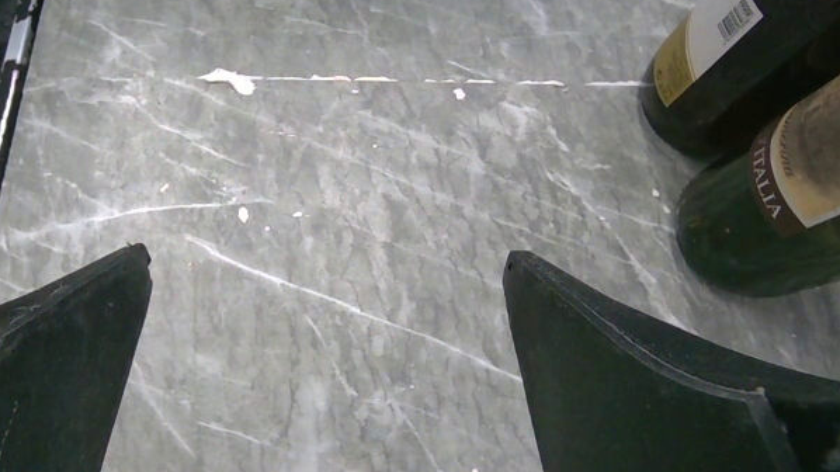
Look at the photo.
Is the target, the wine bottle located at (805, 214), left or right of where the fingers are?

Right.

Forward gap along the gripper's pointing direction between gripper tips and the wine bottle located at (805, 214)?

6.5 cm.

